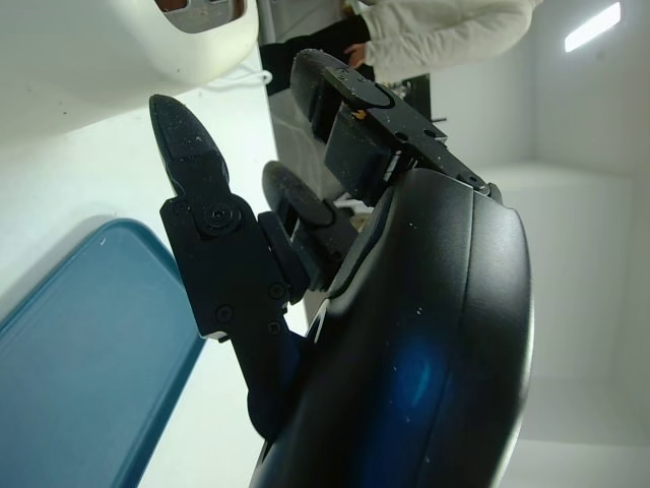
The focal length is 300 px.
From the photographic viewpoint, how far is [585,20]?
2674mm

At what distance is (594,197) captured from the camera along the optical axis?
2.896 metres

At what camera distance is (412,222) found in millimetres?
67

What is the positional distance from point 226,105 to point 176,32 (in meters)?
0.330

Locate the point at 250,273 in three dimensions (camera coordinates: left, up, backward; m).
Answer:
(0.016, -0.009, -0.075)

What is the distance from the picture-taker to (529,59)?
124.27 inches

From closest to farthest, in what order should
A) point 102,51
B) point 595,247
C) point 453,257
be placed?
point 453,257 < point 102,51 < point 595,247

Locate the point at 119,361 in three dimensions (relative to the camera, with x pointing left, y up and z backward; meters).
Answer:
(0.156, -0.098, -0.243)

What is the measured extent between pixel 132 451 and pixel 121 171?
0.233 metres

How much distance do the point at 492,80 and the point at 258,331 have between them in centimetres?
419.3

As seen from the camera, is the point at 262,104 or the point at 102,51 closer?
the point at 102,51

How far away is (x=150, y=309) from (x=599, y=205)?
12.912 ft

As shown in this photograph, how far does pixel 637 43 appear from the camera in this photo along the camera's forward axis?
2.330m

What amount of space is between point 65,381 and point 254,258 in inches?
8.63

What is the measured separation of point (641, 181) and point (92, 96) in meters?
3.913

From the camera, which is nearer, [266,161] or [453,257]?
[453,257]

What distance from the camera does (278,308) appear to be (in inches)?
2.86

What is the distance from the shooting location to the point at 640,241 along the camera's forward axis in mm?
2745

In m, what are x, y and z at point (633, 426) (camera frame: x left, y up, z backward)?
(-3.370, -1.978, -3.034)

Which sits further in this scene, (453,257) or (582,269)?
(582,269)

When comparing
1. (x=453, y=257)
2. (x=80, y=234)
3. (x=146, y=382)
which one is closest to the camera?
(x=453, y=257)

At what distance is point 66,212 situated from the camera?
21.5cm

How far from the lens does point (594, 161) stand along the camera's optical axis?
2.954 m
